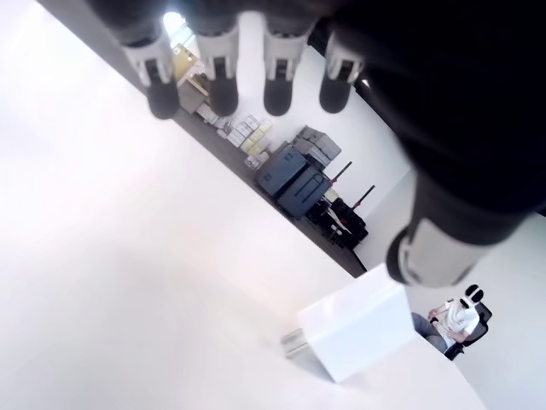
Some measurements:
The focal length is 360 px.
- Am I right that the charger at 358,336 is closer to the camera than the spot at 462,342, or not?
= Yep.
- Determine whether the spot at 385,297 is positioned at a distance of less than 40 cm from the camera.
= Yep.
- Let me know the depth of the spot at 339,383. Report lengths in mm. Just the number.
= 217
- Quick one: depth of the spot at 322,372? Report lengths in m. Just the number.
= 0.214
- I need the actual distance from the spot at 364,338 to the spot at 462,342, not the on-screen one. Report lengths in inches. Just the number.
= 125.2
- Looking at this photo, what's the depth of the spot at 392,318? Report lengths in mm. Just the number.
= 188
